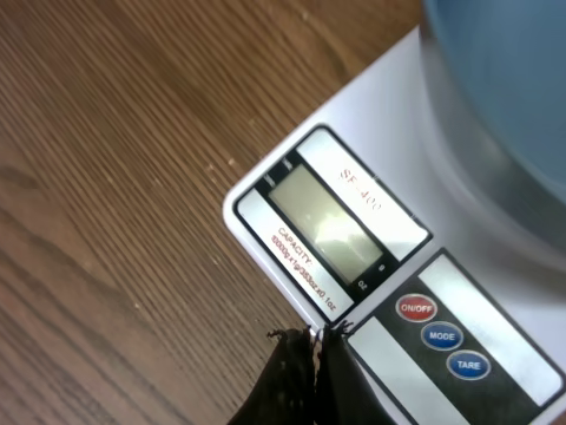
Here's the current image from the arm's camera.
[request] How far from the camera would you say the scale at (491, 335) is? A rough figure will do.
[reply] approx. 15cm
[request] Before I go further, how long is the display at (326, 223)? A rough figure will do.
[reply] approx. 5cm
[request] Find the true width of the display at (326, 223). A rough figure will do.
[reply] approx. 2cm
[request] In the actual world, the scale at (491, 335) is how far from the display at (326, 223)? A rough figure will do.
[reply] approx. 8cm
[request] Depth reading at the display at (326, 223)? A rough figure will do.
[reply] approx. 16cm
